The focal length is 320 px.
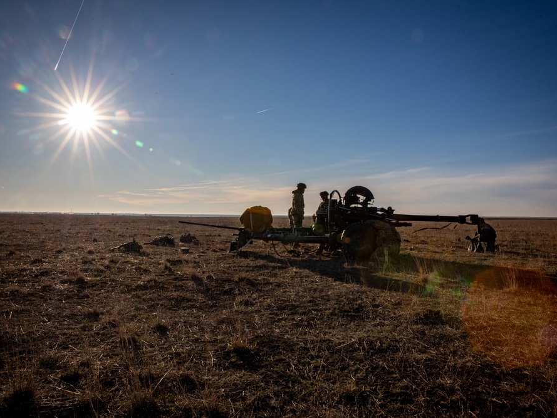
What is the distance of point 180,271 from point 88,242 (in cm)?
1324

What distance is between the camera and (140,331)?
5.31 m

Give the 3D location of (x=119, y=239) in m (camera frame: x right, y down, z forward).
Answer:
(-11.08, 2.16, 22.53)

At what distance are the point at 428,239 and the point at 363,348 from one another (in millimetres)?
20366

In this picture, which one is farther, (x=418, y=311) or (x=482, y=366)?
(x=418, y=311)

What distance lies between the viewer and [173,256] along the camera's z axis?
46.2 ft

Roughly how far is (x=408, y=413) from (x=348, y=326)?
2199mm

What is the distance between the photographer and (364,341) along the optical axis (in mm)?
4602

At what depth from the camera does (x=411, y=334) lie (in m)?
4.77

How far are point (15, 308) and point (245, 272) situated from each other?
5.65 m

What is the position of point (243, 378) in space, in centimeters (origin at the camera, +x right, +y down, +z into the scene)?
(-41, 199, 379)

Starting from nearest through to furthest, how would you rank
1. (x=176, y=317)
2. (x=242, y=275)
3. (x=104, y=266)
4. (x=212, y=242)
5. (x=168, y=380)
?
(x=168, y=380) → (x=176, y=317) → (x=242, y=275) → (x=104, y=266) → (x=212, y=242)

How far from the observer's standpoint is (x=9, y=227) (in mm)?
33056

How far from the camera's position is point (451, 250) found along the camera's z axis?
15.3m

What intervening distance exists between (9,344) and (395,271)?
906cm

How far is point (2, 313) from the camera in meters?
6.37

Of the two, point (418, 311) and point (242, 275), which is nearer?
point (418, 311)

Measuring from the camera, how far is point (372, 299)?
6703mm

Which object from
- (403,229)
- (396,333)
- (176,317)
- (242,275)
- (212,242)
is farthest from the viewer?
(403,229)

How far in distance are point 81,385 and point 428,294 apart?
636 centimetres

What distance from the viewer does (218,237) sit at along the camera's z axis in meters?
26.4

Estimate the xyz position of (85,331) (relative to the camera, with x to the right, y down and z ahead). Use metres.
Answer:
(-3.25, 2.06, 5.45)
